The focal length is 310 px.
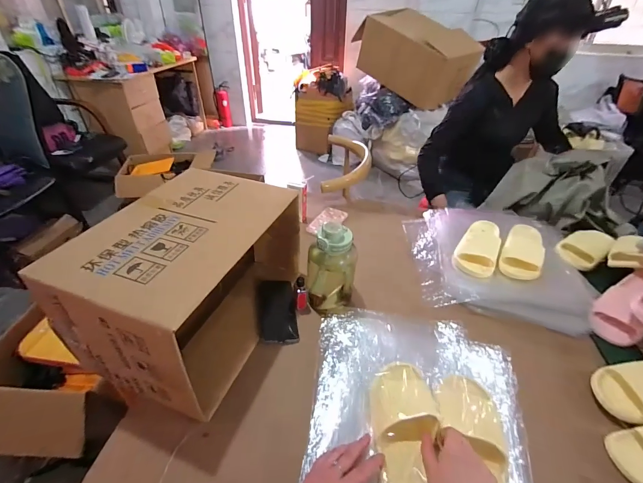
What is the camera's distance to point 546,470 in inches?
21.90

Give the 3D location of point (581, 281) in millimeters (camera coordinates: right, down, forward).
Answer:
(653, 101, 791)

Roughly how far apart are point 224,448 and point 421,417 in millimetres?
323

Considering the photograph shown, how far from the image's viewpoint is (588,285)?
0.789 meters

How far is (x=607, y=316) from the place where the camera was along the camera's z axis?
702 mm

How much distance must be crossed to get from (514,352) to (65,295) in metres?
0.797

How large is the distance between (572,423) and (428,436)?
29.0 centimetres

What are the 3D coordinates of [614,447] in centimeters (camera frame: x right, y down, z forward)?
(49.1, 34.5, 52.5)

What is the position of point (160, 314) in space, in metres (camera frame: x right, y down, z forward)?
(-0.210, 0.095, 0.410)

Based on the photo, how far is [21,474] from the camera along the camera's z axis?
110.0 cm

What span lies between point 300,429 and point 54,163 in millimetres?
2094

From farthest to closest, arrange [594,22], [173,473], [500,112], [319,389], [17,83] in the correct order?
[17,83] > [500,112] > [594,22] > [319,389] > [173,473]

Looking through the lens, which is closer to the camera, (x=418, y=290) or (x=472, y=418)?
(x=472, y=418)

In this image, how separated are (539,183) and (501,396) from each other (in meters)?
0.880

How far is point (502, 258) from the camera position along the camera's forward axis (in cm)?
84.4

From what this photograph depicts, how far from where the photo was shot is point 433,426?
0.496 metres

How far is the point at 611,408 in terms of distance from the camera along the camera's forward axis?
58.1cm

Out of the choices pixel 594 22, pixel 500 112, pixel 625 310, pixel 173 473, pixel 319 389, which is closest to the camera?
pixel 173 473

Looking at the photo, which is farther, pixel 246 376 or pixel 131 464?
pixel 246 376

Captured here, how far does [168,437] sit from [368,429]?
0.335 meters

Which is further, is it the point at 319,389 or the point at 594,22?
the point at 594,22

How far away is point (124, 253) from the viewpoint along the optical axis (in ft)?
1.657

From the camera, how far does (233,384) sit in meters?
0.597
